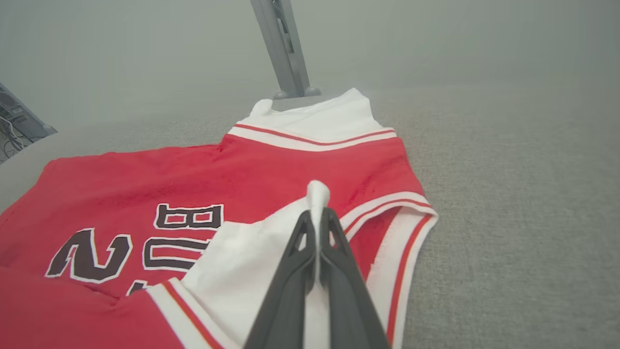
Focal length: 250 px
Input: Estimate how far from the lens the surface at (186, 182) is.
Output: Roughly 221 mm.
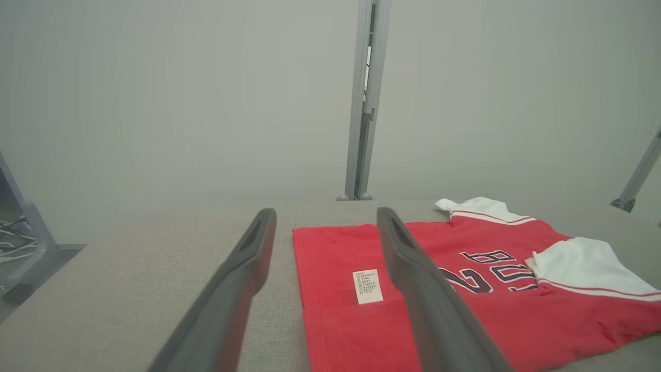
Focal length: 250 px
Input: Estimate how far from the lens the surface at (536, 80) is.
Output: Roughly 695 mm.
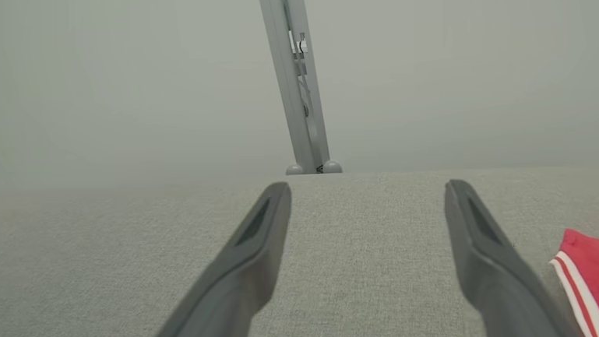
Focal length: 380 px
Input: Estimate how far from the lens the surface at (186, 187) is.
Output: Roughly 544 mm.
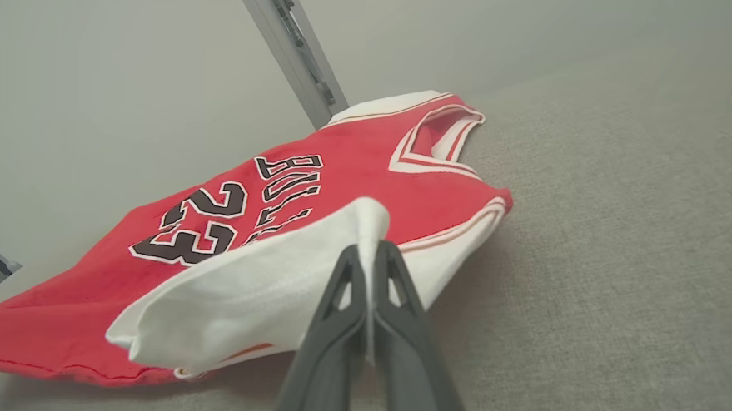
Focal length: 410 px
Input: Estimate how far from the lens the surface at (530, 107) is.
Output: Roughly 320 mm.
